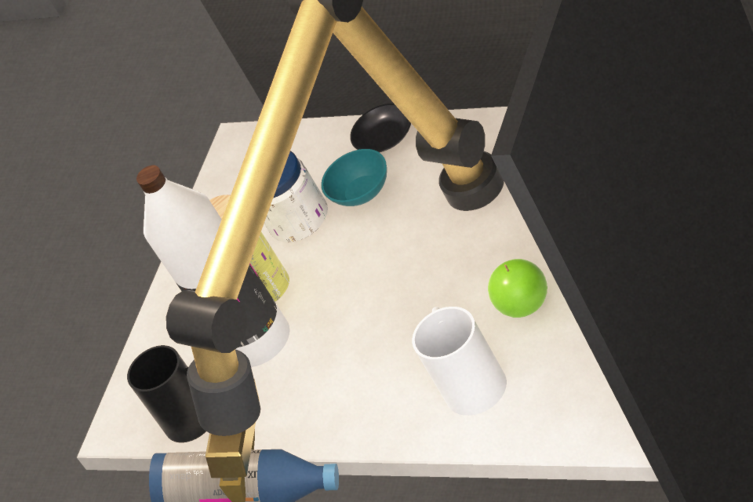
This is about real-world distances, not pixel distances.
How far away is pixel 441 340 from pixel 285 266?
1.150 ft

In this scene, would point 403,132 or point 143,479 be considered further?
point 143,479

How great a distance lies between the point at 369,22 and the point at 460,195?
0.315 m

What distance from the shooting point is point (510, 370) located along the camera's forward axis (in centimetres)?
282.6

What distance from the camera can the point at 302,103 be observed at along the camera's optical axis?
267.9 centimetres

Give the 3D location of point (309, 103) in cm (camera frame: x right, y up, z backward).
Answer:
(-9.5, 20.7, -342.3)

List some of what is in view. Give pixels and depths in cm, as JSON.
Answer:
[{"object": "mug", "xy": [165, 392], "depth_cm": 288.8}]

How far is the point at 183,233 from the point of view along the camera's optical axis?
283.2 cm

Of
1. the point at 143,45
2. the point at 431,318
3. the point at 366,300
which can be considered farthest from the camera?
the point at 143,45

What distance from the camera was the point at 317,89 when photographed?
3.393 m

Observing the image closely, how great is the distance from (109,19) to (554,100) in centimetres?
282.0

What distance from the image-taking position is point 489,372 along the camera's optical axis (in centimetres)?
277.6

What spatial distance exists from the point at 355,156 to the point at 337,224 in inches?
3.86

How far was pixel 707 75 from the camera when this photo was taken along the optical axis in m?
2.764

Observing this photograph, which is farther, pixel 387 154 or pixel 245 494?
pixel 387 154

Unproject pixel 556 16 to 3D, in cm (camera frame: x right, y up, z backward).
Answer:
(17.7, 23.1, -238.9)

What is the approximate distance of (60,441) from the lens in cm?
430.2

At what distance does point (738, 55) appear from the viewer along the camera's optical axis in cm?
286.1
